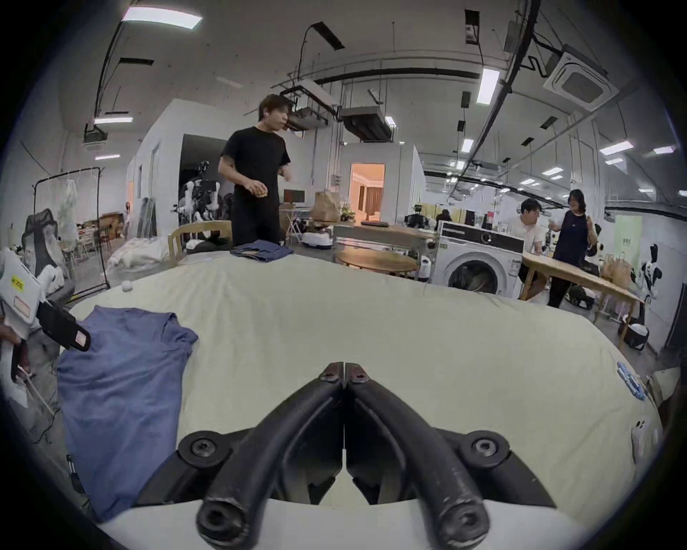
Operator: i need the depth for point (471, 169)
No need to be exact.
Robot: Maybe 622 centimeters.
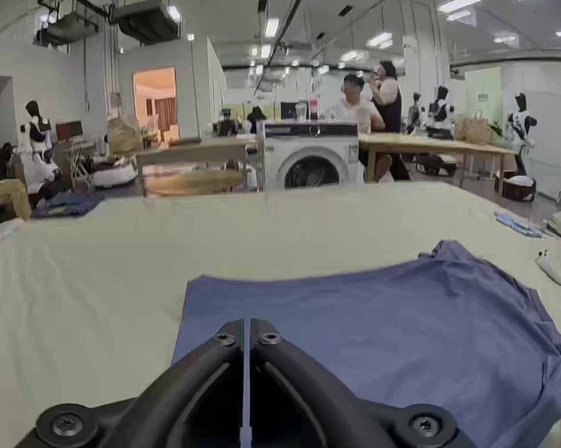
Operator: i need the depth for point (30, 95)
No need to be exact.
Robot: Maybe 265 centimeters.
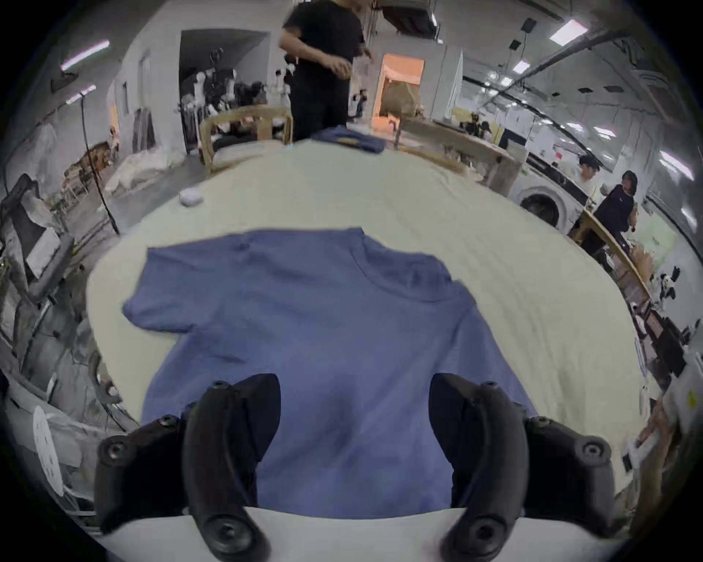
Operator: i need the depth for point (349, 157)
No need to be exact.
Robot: Maybe 60 centimeters.
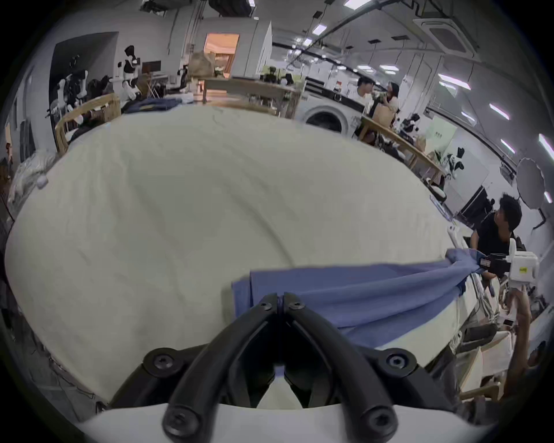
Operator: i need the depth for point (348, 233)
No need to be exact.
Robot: Maybe 28 centimeters.
